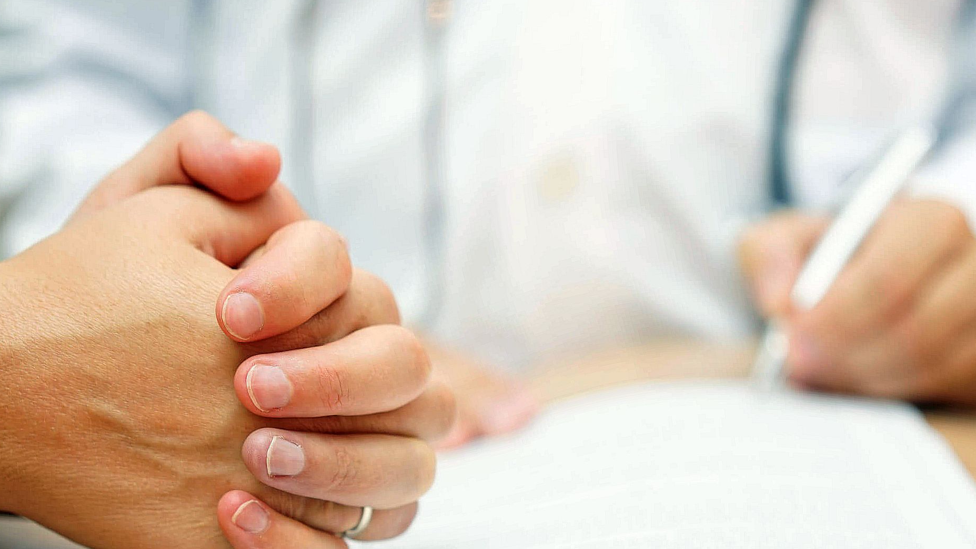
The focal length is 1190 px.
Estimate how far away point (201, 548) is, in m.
0.295
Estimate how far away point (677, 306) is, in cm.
58.2
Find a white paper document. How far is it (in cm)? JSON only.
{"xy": [690, 528], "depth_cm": 31.7}
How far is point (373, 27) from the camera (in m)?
0.560
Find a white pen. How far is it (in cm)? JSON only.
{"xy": [845, 238], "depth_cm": 48.6}
